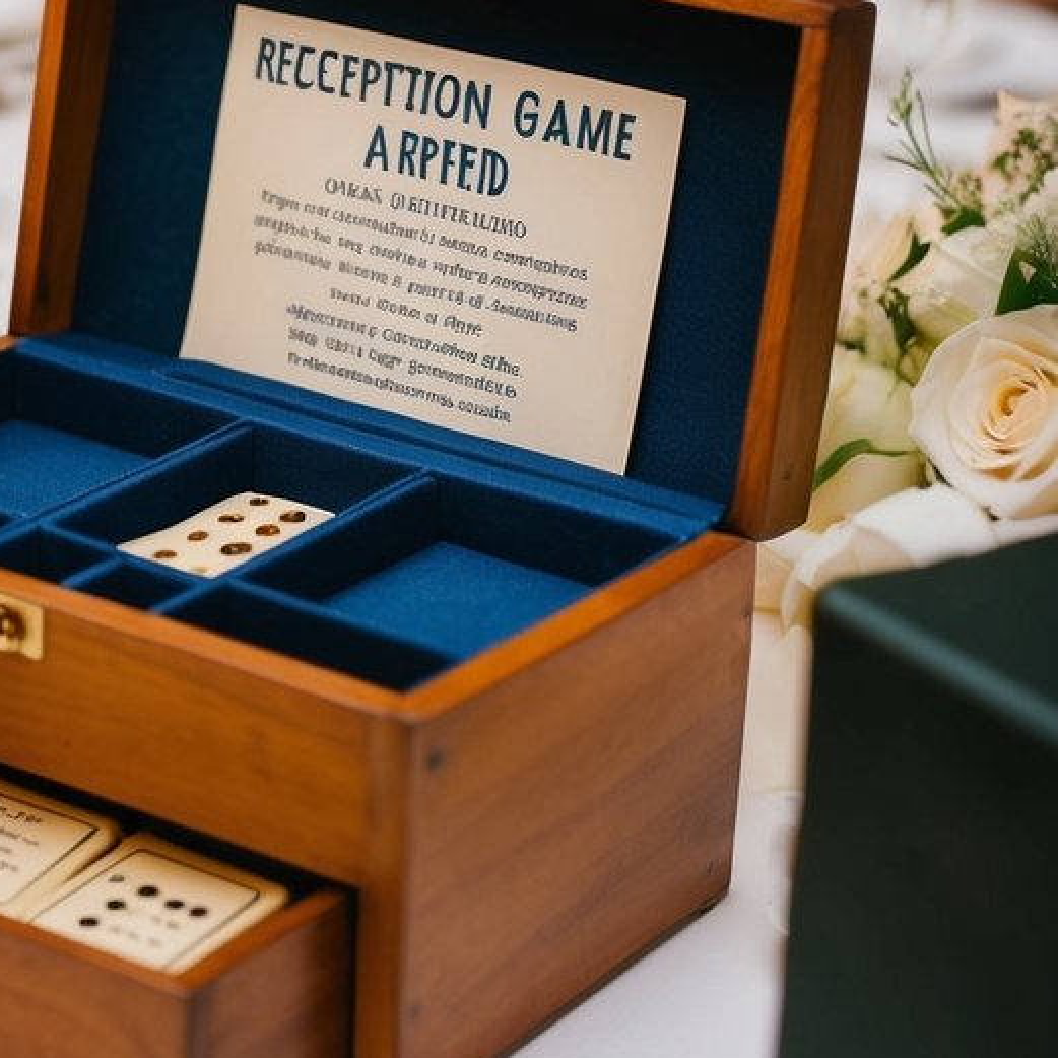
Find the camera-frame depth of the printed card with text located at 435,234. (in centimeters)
~140.9 centimeters

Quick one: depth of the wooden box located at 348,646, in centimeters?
~128.3 centimeters

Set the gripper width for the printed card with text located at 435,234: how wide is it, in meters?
~0.157 meters

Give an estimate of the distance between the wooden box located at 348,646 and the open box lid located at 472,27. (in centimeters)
~23.9 centimeters

